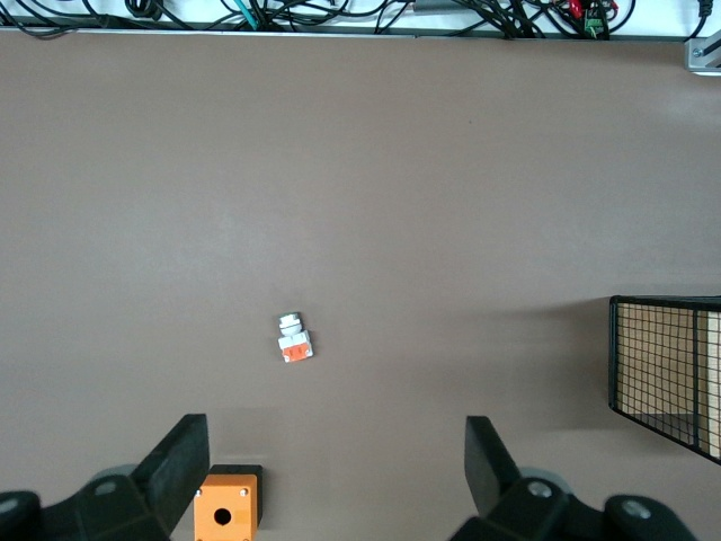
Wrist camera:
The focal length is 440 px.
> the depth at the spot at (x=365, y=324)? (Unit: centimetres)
60.3 centimeters
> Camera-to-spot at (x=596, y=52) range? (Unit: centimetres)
60.5 centimeters
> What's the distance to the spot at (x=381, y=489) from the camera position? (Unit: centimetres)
60.4 centimeters
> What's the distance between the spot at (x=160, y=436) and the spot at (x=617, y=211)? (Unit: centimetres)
70.9 centimeters
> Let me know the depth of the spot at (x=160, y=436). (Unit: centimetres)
60.2 centimeters
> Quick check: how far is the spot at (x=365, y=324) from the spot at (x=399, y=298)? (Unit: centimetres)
5.9 centimeters
